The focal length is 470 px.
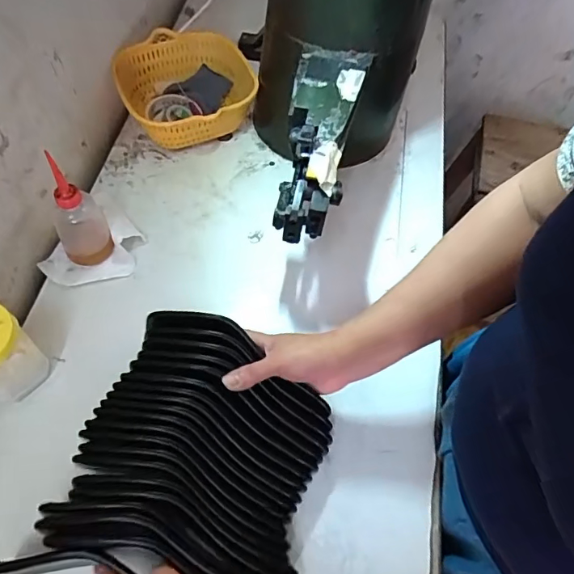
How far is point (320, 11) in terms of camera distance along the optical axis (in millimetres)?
592

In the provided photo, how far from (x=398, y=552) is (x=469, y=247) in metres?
0.31

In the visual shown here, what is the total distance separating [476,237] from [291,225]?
0.613 feet

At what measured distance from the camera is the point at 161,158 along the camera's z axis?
0.74 meters

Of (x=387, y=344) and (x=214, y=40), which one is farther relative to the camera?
(x=214, y=40)

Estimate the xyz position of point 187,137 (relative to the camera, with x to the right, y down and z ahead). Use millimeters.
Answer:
(-154, -229, 728)

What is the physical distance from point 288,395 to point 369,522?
0.16 metres

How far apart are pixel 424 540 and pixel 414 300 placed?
25.2 centimetres

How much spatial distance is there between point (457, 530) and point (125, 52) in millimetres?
798

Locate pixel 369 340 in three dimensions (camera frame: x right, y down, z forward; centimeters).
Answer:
(7.8, 5.2, 46.2)

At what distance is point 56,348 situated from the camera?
560 millimetres

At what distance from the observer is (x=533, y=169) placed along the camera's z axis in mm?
417

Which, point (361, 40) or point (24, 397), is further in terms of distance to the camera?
point (361, 40)

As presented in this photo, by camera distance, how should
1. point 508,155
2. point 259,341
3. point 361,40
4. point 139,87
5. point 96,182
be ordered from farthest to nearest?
point 508,155
point 139,87
point 96,182
point 361,40
point 259,341

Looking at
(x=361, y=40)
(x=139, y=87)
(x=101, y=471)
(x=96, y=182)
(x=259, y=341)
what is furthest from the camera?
(x=139, y=87)

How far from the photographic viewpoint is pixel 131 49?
0.76 m

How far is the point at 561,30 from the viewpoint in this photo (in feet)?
3.53

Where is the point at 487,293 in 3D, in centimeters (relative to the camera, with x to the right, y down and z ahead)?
(17.6, 0.6, 43.5)

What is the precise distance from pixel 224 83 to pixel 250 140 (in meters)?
0.11

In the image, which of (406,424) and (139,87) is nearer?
(406,424)

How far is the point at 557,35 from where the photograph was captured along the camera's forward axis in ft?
3.57

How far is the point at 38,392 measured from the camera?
20.93 inches

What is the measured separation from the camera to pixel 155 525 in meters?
0.40
